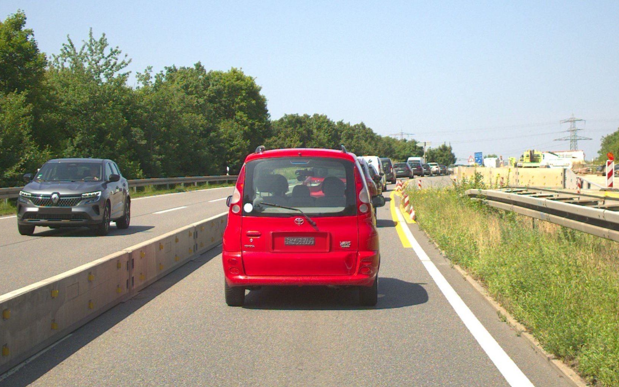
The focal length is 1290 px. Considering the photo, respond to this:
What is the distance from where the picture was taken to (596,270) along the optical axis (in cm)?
1286

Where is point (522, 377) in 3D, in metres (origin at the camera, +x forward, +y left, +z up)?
(9.17, -1.52, -1.30)

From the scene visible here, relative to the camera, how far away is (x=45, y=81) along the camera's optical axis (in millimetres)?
58489

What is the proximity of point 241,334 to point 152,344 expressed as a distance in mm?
958

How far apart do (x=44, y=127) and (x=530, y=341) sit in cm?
4987

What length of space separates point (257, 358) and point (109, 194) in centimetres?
1800

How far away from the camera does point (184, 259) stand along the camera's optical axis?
58.0 feet

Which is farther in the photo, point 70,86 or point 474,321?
point 70,86

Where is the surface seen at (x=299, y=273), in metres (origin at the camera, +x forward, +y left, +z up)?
(12.84, 0.09, -0.79)

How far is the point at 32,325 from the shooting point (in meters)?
9.65

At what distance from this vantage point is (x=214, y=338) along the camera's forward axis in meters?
11.2

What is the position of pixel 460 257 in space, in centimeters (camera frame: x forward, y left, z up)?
(1867, -219, -93)

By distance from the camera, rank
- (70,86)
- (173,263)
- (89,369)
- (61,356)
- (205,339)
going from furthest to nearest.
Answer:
(70,86) > (173,263) > (205,339) > (61,356) > (89,369)

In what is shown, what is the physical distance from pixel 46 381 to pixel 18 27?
49256mm

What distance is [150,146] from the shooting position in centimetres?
7576

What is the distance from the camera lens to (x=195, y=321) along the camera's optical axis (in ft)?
40.6

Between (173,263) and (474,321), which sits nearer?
(474,321)

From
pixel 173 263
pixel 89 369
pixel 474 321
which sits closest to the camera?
pixel 89 369

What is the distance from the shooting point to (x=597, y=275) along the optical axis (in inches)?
506

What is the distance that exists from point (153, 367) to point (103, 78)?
55.2 meters

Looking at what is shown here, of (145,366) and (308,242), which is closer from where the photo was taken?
(145,366)

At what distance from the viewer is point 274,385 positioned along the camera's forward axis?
9.01 m

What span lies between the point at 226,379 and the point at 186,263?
907 centimetres
